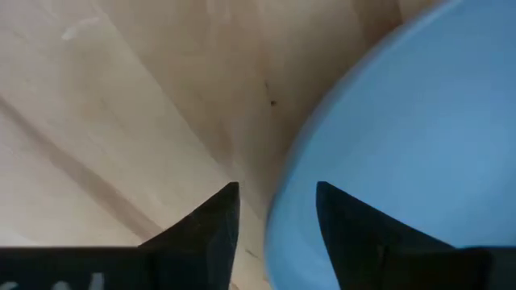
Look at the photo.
Prompt: gripper to the blue plate at (403, 138): go left or go right?
Response: right

Prompt: How much more must the gripper move forward for its fingers to be level with the blue plate at (403, 138)?
Response: 18 mm

Prompt: Am I supposed to move up or down in my camera frame to point at the blue plate at (403, 138)?
Response: up

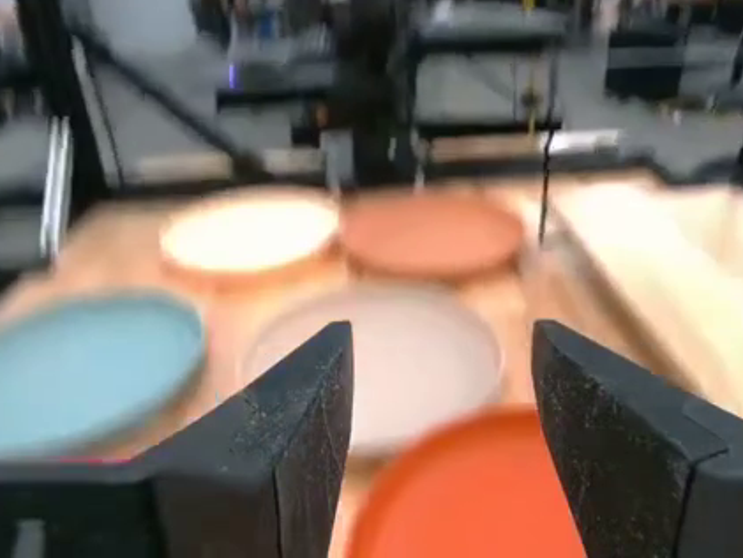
Prompt: gripper to the orange plate at (452, 488): go left or go right?
Response: right

Prompt: How much more must the gripper move forward for its fingers to be level with the orange plate at (452, 488)?
Response: 141 mm

Prompt: Am I supposed to move up or down in my camera frame to point at the orange plate at (452, 488)?
Response: down

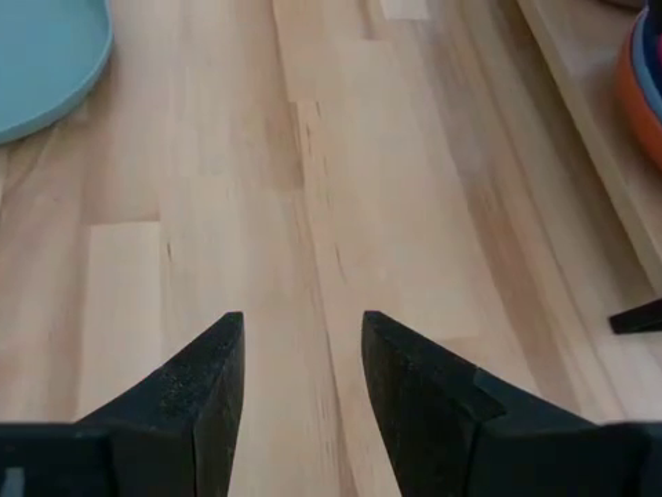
Prompt: gripper to the orange plate at (637, 97): go left or go right?
Response: right

Prompt: How much more must the gripper move forward for its fingers to be level with the orange plate at (637, 97)?
Response: 174 mm

Prompt: Am I supposed to move up or down in my camera frame to point at the orange plate at (637, 97)?
Response: up

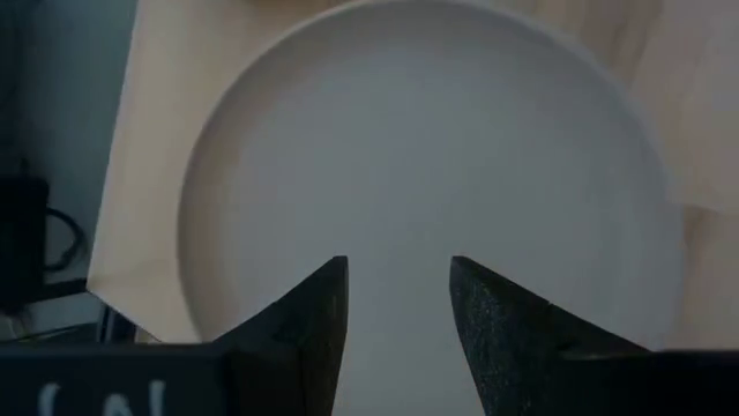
Prompt: gripper to the grey plate at (427, 150): go left or go right?
Response: right

Prompt: How much more must the gripper move forward for its fingers to be level with the grey plate at (427, 150)?
Response: 96 mm

Prompt: Am I supposed to move up or down in my camera frame to point at the grey plate at (427, 150)?
Response: up

